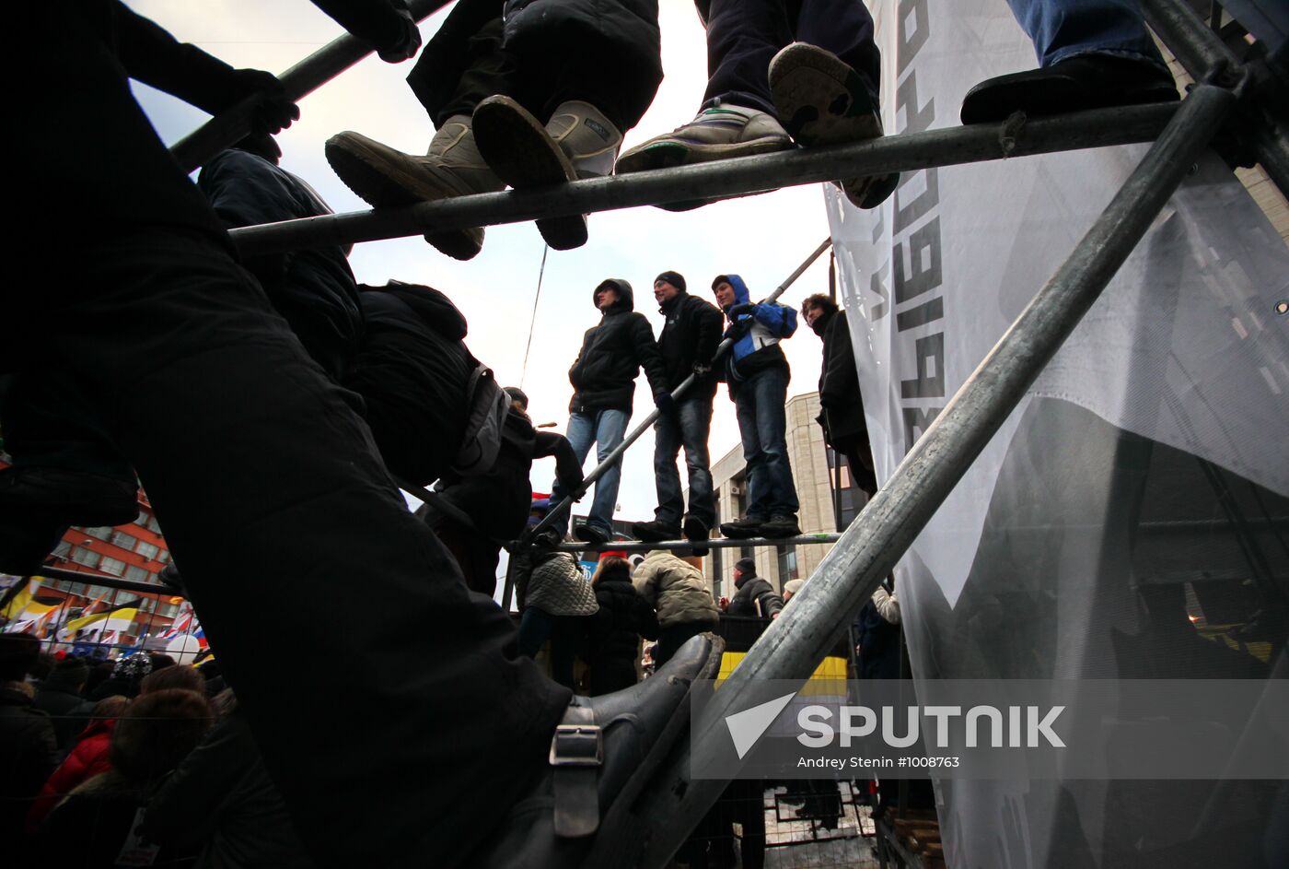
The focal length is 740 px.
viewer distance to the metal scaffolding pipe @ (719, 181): 5.1ft.
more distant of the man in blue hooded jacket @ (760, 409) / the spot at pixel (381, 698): The man in blue hooded jacket @ (760, 409).
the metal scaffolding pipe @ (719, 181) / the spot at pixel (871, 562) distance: 2.9ft.
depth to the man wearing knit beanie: 15.7ft.
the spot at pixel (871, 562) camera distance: 3.4ft.
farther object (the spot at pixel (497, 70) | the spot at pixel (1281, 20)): The spot at pixel (497, 70).
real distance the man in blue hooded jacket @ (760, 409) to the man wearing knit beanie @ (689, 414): 1.9ft.
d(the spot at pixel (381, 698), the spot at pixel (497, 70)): 6.1ft.
